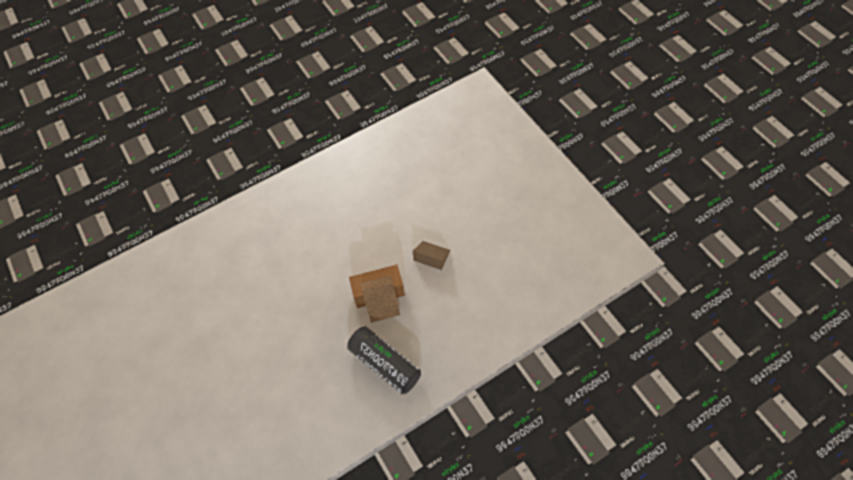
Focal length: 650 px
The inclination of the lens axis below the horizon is 61 deg.
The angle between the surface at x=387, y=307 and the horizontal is 68 deg.
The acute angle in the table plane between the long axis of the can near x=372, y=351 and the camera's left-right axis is 40 deg.
